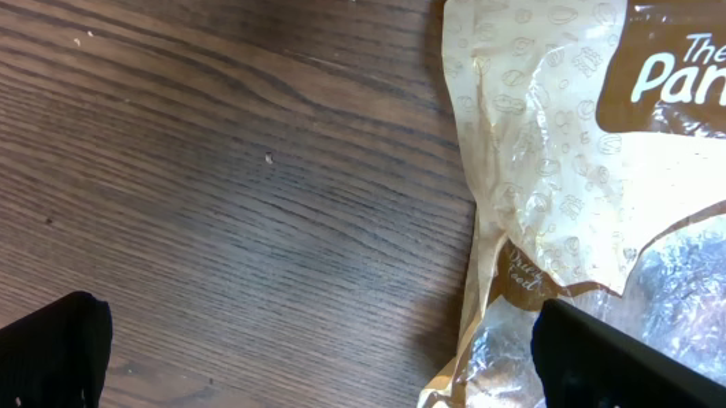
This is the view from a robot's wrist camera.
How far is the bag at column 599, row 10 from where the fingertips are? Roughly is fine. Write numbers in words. Ten centimetres
